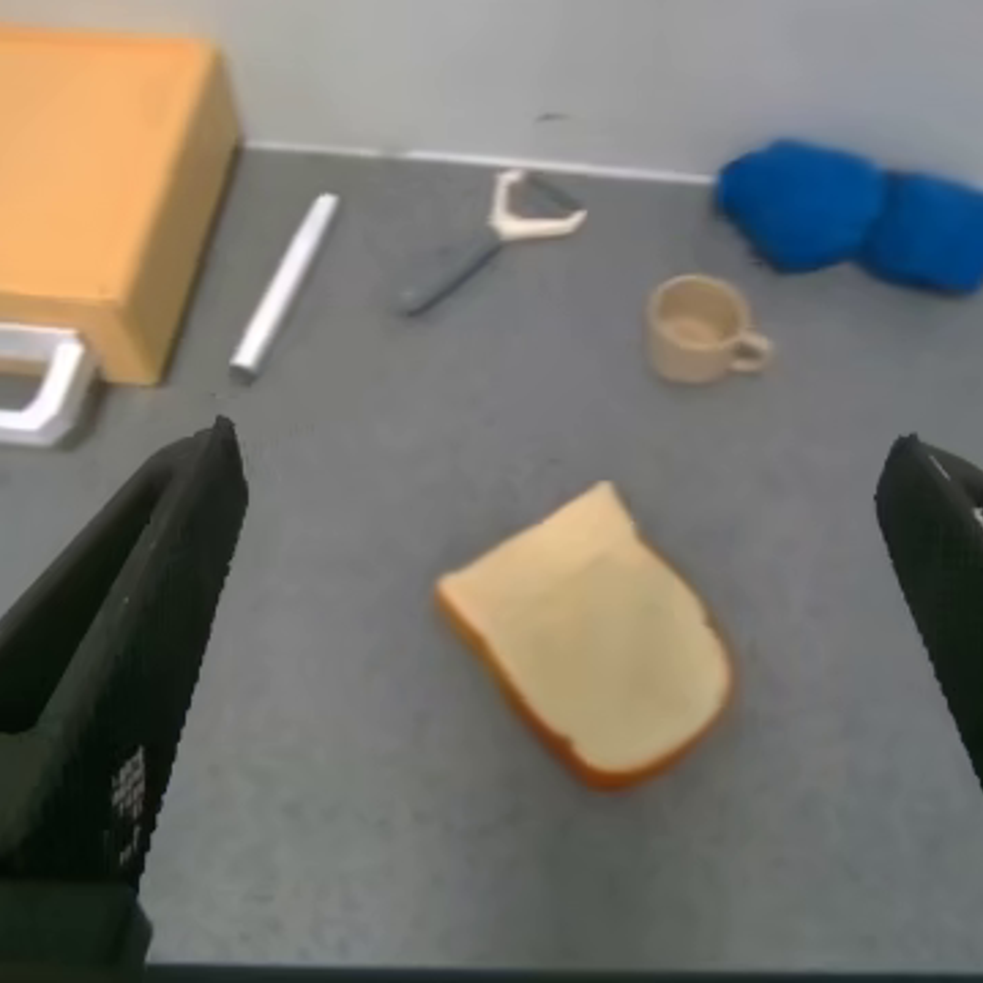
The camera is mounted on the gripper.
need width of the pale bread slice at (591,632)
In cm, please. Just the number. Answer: 10
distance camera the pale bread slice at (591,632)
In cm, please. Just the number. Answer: 43
